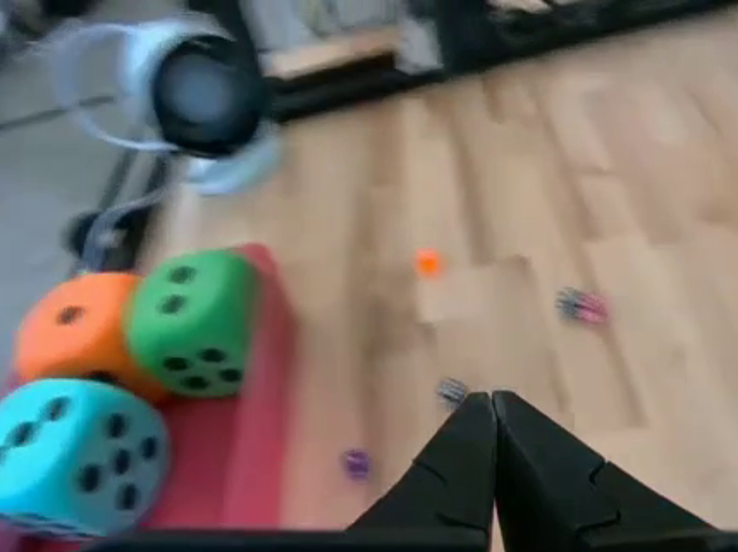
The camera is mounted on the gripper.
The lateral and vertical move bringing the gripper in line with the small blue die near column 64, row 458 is 221 millimeters left and 124 millimeters down.
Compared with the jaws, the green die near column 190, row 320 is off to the left.
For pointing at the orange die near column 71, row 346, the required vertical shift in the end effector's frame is down.
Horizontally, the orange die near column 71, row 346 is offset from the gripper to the left.
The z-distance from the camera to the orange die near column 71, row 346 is 360 millimeters.
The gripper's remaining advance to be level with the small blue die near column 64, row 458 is 164 millimeters.
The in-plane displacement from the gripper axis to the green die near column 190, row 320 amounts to 171 millimeters left and 68 millimeters down.
